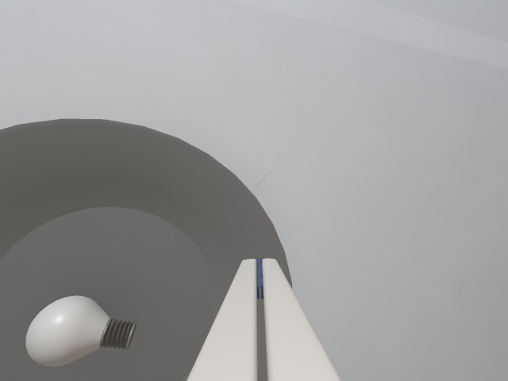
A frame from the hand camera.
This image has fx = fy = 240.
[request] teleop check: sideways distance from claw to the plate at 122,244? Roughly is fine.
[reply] left 8 centimeters
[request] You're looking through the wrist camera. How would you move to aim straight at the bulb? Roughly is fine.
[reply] left 9 centimeters, down 3 centimeters
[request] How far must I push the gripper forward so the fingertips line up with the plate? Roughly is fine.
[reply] 3 centimeters
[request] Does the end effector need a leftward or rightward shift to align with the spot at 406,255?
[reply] right
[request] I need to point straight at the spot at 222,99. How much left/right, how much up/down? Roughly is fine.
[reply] left 3 centimeters, up 8 centimeters
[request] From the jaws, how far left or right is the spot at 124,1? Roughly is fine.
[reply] left 9 centimeters
